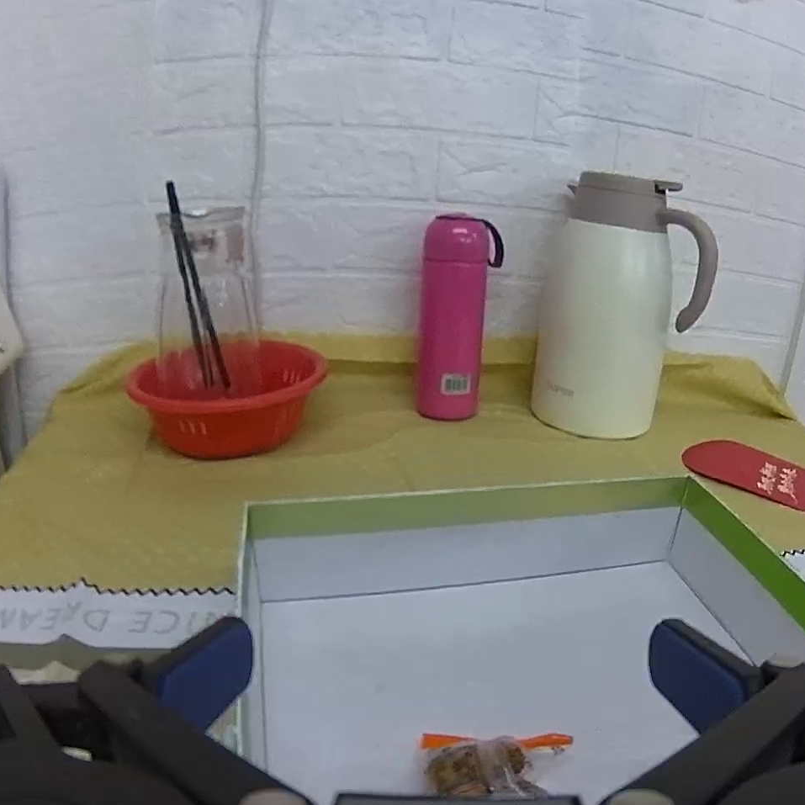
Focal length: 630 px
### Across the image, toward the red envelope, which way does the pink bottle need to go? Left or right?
right

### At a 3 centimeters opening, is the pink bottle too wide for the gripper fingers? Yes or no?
Yes

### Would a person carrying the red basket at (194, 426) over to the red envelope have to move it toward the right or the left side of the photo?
right

